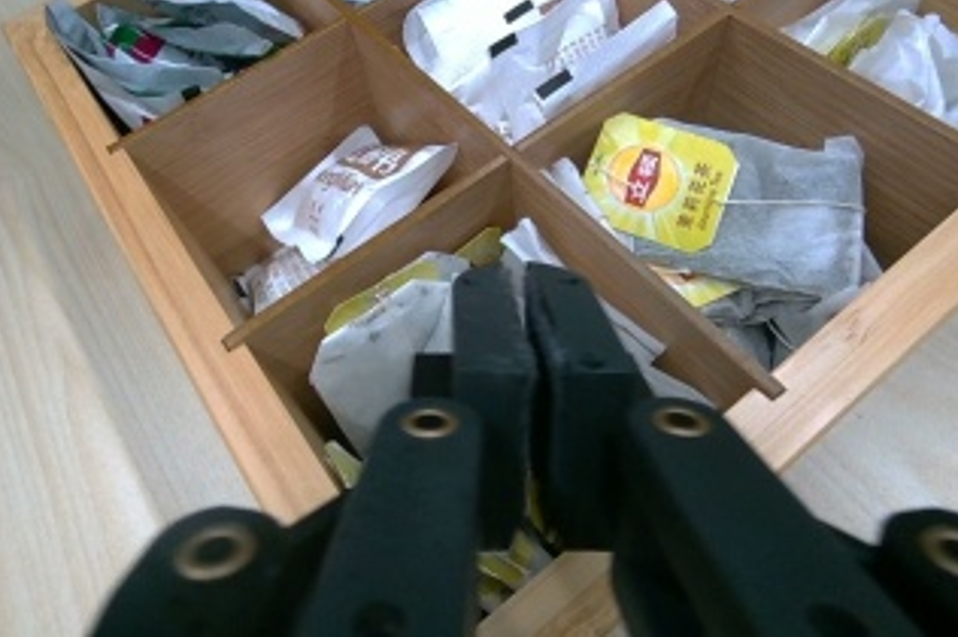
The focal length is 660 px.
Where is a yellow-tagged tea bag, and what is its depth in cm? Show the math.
Pixel: (659, 171)
Opposite edges: (591, 159), (721, 203)
Apparent span = √((721 − 591)² + (203 − 159)²) = 137 px
True span ≈ 3.1 cm
Depth = focal length × true span ÷ apparent span = 660 × 3.1 ÷ 137 = 14.9 cm
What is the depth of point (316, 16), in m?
0.192
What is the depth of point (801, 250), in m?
0.143
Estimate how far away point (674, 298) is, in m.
0.122
